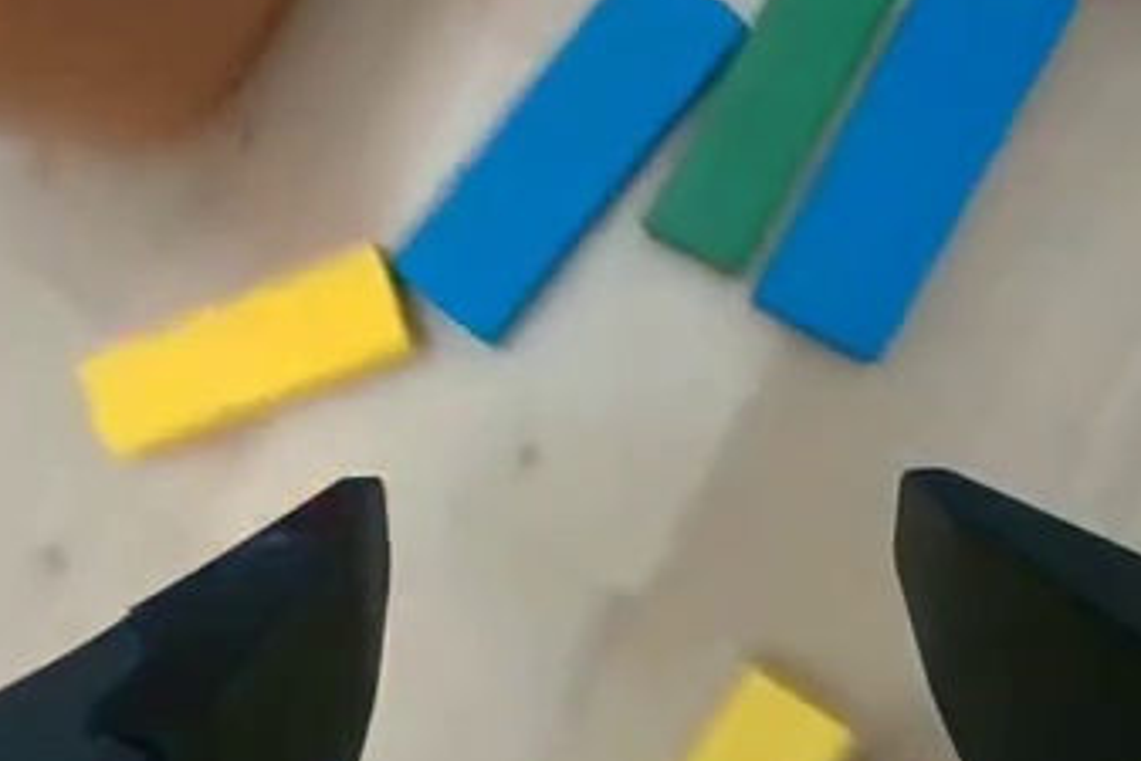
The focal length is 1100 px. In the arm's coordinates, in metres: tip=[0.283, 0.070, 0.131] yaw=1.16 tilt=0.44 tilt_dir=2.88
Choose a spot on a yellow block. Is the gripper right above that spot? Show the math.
Yellow block: pixel (770, 755)
Spot straight below the gripper: (626, 484)
Offset right in the image ≈ 0.030 m
Offset up in the image ≈ -0.056 m
Image right, in the arm's axes = (cos(yaw), sin(yaw)) = (cos(1.16), sin(1.16)) = (0.399, 0.917)
Image up, in the arm's axes = (-sin(yaw), cos(yaw)) = (-0.917, 0.399)
Move = offset right × image right + offset up × image up = 0.030 × (0.399, 0.917) + (-0.056) × (-0.917, 0.399) = (0.063, 0.005) m
New position = tip + move = (0.283, 0.070) + (0.063, 0.005) = (0.346, 0.075) m
Length of the move = √(0.063² + 0.005²) = 0.063 m
Lined up (within 0.02 m)? 0.063 ≥ 0.02, so no
